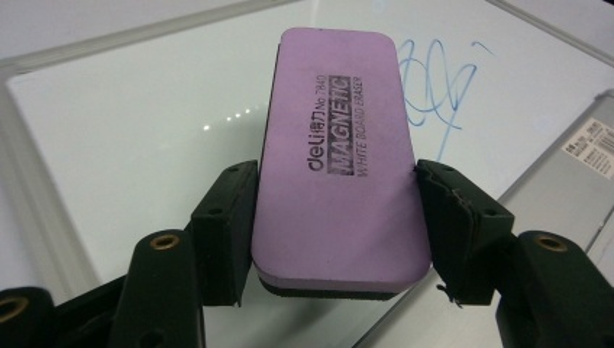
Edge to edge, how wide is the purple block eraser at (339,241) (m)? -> Somewhere near 0.047 meters.
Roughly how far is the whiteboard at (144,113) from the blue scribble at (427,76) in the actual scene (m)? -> Roughly 0.205 meters.
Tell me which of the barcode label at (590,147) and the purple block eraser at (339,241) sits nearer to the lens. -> The purple block eraser is closer to the camera.
